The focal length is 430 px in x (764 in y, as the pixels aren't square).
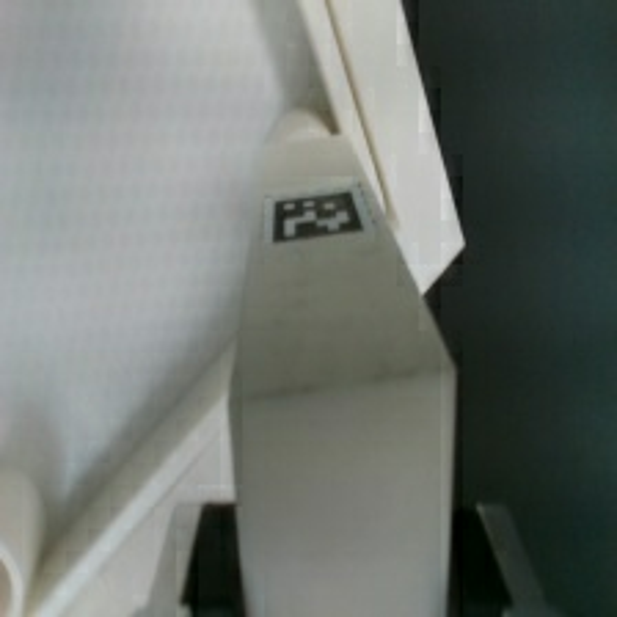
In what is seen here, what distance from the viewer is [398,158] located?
166 millimetres

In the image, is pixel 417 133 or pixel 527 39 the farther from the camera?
pixel 527 39

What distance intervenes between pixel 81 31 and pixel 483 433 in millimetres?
213

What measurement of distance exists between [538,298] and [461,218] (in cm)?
5.0

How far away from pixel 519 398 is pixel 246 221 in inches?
5.96

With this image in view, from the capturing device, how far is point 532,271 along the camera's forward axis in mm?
215

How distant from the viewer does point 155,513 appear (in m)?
0.183

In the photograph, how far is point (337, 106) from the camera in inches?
6.31

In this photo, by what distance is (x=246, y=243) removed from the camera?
190mm

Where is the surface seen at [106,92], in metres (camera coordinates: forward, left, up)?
(0.170, 0.081, 0.046)

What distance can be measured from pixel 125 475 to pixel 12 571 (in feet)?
0.154

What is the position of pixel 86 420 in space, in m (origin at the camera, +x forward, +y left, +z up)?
(0.197, 0.102, -0.029)

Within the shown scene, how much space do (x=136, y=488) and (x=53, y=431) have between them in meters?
0.045

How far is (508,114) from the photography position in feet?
0.642

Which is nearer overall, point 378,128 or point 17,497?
point 378,128

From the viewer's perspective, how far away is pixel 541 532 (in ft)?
0.830

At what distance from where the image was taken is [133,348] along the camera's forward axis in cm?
19.3

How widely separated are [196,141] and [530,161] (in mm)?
150

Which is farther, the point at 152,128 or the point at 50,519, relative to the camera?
the point at 50,519

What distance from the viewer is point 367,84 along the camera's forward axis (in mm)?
158

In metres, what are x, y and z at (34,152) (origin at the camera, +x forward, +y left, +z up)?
(0.171, 0.109, 0.033)
